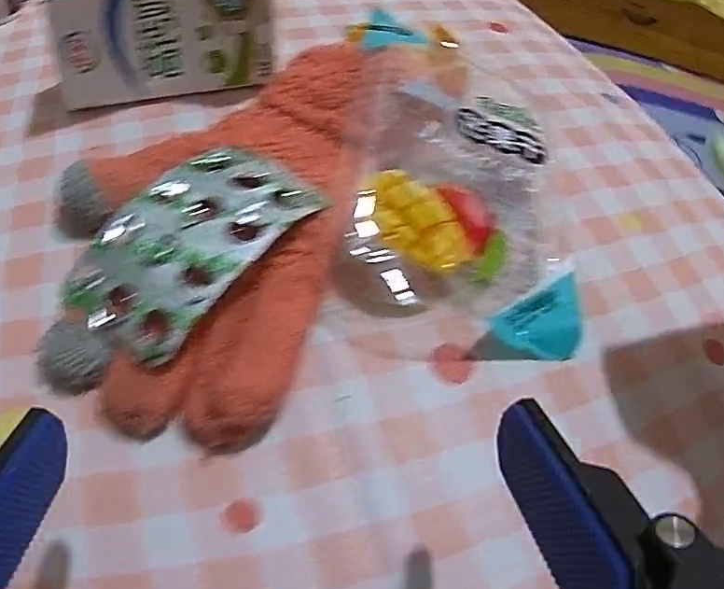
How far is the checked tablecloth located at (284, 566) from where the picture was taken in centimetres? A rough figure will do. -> 14cm.
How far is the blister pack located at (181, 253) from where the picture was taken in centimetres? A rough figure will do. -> 17cm.
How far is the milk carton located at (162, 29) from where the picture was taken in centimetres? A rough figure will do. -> 23cm.
